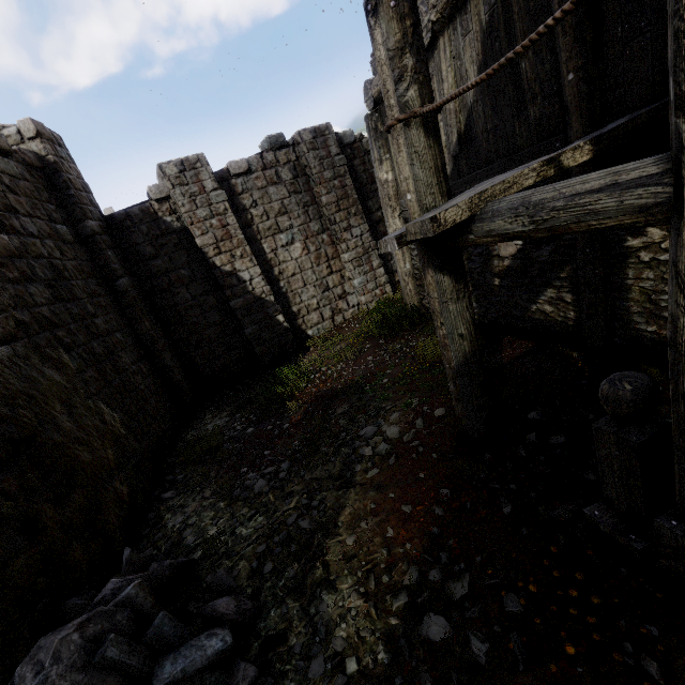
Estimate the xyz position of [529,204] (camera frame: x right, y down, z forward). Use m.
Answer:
(1.14, -0.84, 2.09)

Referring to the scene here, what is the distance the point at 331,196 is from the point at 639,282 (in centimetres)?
945

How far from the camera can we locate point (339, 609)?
2955 millimetres

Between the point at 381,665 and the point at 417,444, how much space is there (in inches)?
93.5

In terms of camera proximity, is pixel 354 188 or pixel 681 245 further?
pixel 354 188

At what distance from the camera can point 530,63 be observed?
405 cm

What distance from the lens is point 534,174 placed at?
2.59m

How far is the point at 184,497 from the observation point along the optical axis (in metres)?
5.59

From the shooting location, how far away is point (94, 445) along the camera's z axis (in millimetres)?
5219

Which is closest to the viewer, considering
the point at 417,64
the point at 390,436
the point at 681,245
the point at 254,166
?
the point at 681,245

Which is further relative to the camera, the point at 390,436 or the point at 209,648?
the point at 390,436

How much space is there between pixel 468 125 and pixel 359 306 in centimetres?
799

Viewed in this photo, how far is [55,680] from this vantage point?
8.30 ft

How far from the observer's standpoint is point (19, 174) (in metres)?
6.59

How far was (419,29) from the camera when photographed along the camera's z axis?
2.79 meters

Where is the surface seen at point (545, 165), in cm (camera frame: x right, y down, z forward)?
(154, -134, 259)

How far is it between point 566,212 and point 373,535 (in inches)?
129

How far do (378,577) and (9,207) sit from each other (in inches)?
318

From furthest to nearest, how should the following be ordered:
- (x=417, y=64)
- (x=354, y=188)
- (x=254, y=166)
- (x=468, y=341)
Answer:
(x=354, y=188) → (x=254, y=166) → (x=468, y=341) → (x=417, y=64)

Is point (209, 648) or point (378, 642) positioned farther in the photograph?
point (209, 648)

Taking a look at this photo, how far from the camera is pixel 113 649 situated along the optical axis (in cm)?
270

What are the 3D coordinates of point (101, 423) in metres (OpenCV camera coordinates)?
(-3.98, 1.33, 5.65)

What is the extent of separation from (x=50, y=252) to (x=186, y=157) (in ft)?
14.9
